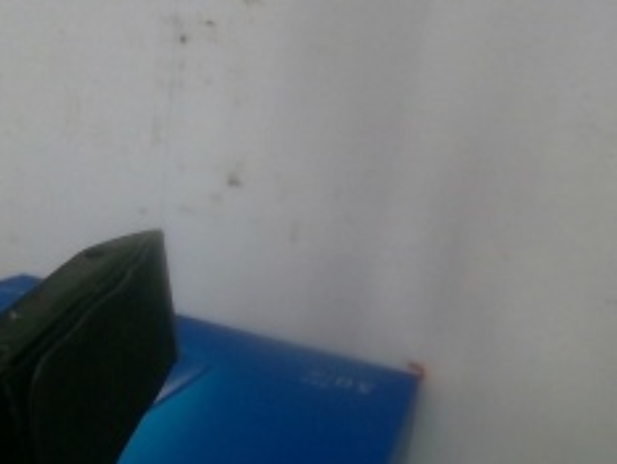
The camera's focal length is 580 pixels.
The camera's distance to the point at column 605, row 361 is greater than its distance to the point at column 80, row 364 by 18 cm.
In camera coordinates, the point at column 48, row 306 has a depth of 8 cm.
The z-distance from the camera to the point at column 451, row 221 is 27 cm.
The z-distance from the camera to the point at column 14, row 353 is 7 cm.
